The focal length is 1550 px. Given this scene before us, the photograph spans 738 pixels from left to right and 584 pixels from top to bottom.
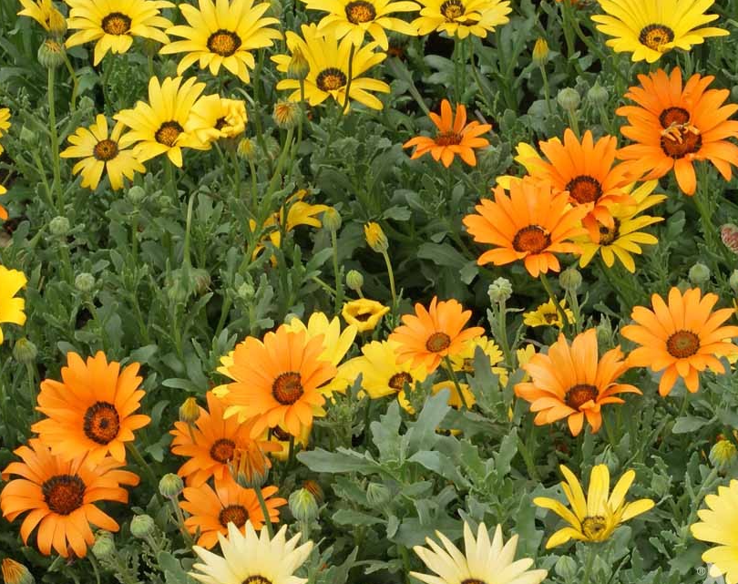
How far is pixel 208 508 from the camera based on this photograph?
3.00 metres

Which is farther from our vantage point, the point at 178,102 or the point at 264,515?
the point at 178,102

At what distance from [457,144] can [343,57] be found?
347 mm

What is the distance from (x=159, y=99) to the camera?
136 inches

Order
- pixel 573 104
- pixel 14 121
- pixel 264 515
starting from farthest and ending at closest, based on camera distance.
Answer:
1. pixel 14 121
2. pixel 573 104
3. pixel 264 515

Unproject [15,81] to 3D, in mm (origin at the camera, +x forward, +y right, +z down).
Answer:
(4223, -970, -578)

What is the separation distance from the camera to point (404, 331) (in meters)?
3.09

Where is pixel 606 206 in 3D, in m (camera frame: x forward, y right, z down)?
(3.16, 0.48, -0.17)

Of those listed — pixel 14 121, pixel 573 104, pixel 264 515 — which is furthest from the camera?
pixel 14 121

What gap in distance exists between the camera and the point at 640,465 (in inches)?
116

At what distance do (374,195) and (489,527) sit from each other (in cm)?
114

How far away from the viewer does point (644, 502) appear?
255 centimetres

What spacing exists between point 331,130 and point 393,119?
300 millimetres

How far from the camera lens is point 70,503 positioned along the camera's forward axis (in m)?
3.01

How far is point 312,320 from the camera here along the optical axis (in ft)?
10.4

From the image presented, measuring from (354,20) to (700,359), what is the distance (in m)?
1.19

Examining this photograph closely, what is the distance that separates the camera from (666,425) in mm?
3158

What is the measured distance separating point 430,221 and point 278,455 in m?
0.90

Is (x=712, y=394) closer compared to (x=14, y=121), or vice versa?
(x=712, y=394)

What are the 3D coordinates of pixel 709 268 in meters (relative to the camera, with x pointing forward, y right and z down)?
(3.65, 0.79, -0.06)

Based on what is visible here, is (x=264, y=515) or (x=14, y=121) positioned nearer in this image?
(x=264, y=515)

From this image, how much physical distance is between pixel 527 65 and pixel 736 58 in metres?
0.57

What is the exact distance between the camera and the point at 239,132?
3213 millimetres
